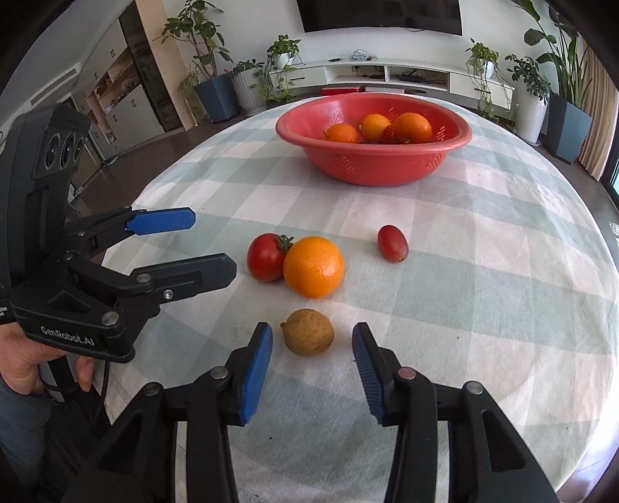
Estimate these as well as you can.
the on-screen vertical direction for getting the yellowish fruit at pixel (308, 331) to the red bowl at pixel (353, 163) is up
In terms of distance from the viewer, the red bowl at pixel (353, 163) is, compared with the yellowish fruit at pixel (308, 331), farther.
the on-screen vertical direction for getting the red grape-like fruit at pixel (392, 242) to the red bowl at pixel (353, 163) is up
